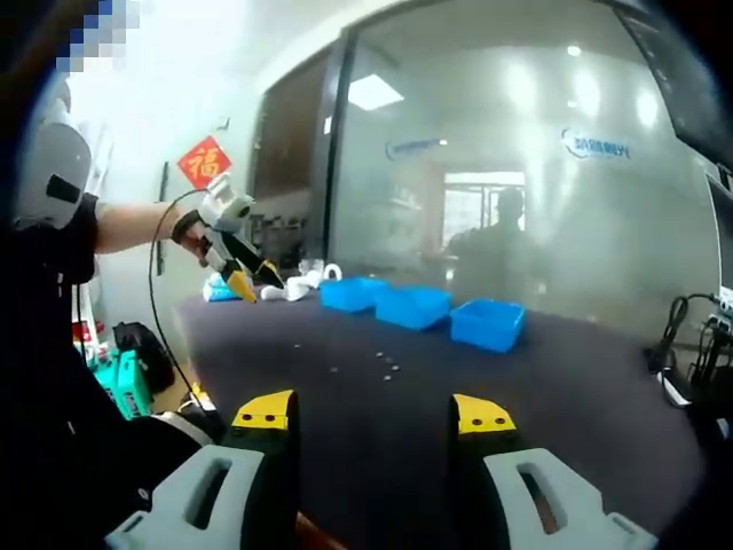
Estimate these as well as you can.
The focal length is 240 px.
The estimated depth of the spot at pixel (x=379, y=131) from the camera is 86.2 cm.
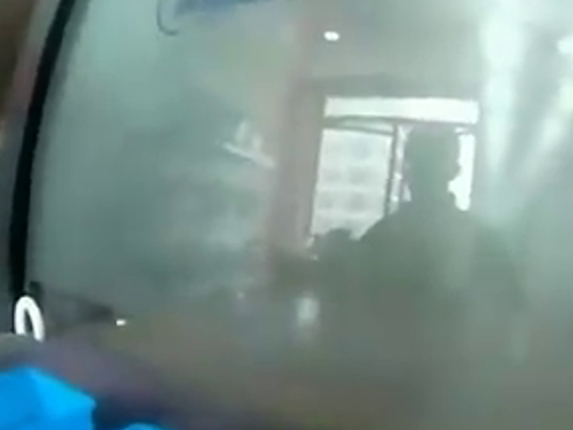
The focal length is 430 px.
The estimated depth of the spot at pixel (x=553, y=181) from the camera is 35.3 cm.
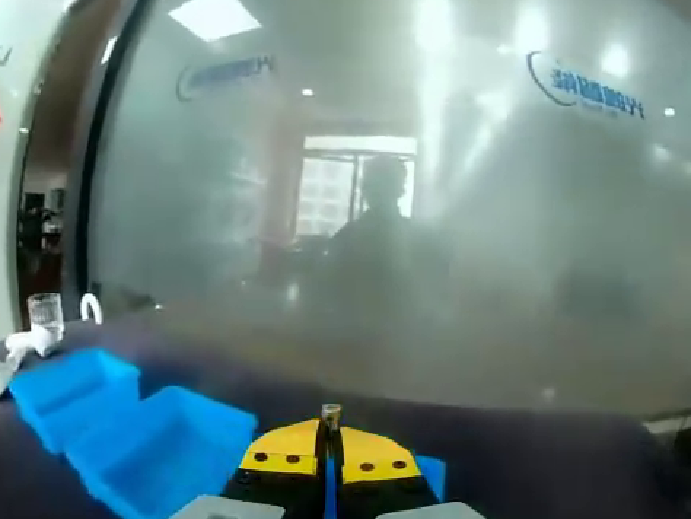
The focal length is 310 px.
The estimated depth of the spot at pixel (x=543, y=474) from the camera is 22.9 cm.
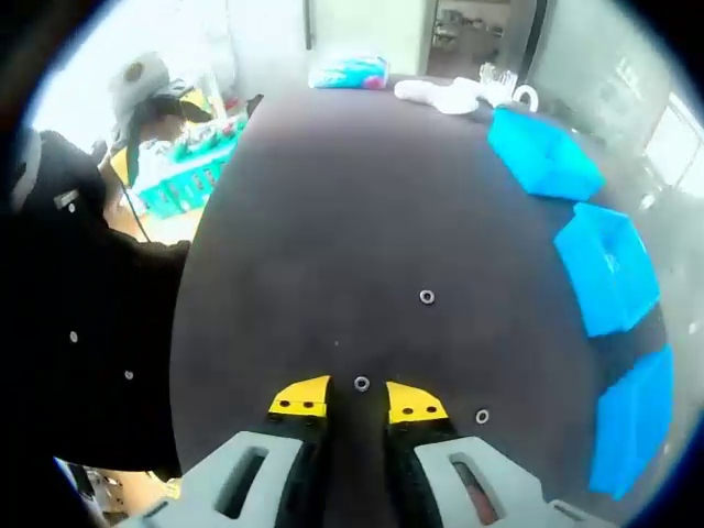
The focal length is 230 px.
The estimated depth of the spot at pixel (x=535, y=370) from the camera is 12.6 cm.
